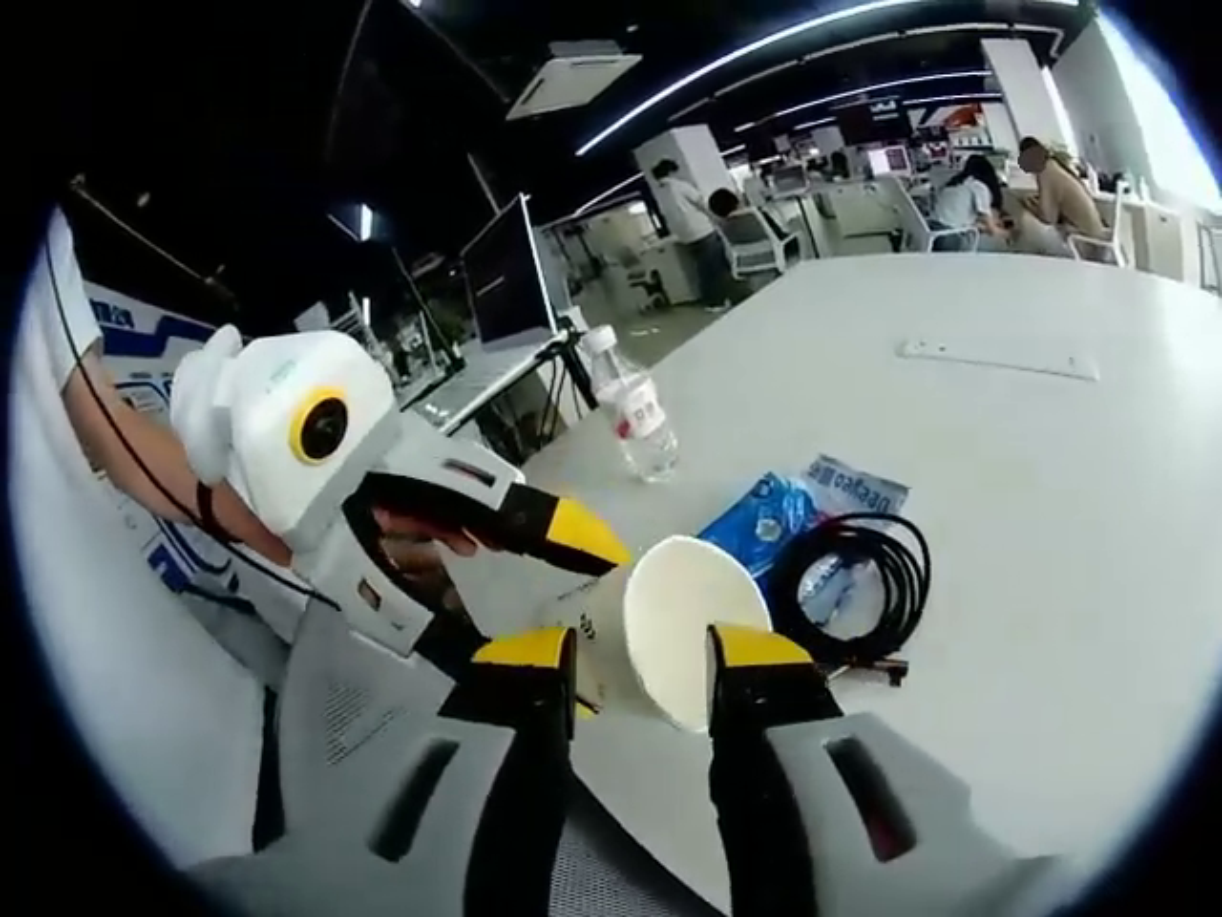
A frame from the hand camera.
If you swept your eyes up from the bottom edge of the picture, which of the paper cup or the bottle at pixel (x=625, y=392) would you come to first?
the paper cup
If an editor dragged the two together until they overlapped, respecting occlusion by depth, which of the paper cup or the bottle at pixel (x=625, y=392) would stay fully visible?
the paper cup
